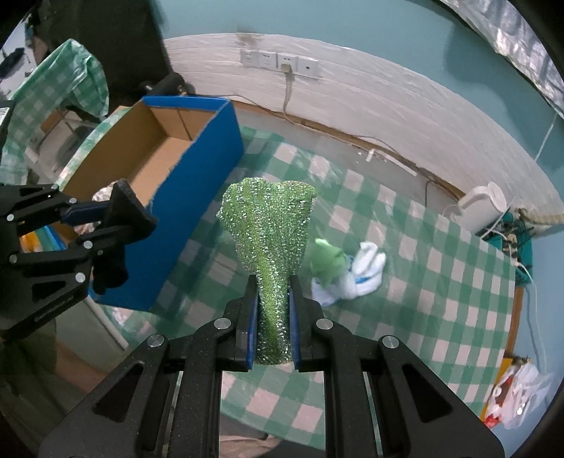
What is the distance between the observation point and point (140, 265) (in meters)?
0.210

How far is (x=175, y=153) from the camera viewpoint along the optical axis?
0.378 meters

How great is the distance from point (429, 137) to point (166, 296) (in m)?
0.903

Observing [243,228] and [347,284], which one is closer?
[243,228]

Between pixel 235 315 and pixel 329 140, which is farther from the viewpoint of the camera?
pixel 329 140

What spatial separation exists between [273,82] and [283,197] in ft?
2.822

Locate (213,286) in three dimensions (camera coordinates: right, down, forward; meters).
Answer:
(-0.076, 0.074, 0.264)

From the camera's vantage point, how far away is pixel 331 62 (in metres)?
0.566

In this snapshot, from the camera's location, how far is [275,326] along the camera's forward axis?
96 millimetres

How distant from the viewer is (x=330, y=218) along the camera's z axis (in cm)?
30.7

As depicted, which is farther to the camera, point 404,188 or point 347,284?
point 404,188

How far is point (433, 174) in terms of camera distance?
715 mm

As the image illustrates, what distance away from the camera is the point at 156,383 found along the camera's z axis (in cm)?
4.7

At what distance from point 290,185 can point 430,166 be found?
87.7 centimetres

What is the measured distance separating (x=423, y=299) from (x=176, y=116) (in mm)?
516

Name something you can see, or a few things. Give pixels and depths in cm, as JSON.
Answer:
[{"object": "green sparkly cloth", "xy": [269, 229], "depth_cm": 12.0}, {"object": "checkered tablecloth", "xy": [405, 275], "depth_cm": 27.5}, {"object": "green plush", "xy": [325, 260], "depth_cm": 22.3}]

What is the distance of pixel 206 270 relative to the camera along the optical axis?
0.269 metres

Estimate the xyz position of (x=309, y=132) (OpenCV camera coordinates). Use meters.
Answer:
(0.158, -0.410, 0.867)
